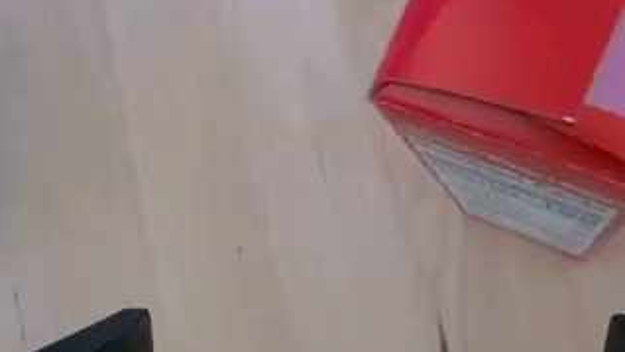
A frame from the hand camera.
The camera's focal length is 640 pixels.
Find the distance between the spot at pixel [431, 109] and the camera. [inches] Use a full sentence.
The distance from the camera to the spot at pixel [431, 109] is 3.7 inches.
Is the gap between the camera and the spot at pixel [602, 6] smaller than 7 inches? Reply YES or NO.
YES
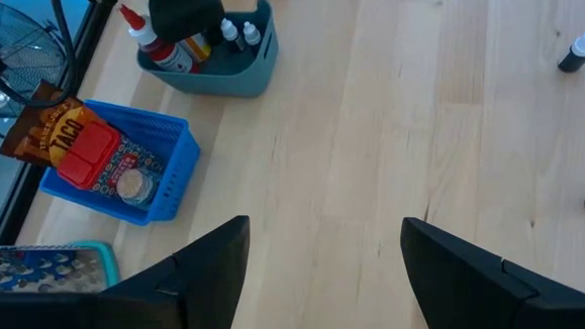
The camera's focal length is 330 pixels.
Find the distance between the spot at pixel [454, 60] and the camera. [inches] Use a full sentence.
The distance from the camera to the spot at pixel [454, 60] is 13.7 inches.
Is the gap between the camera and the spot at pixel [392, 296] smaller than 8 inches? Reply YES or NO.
NO
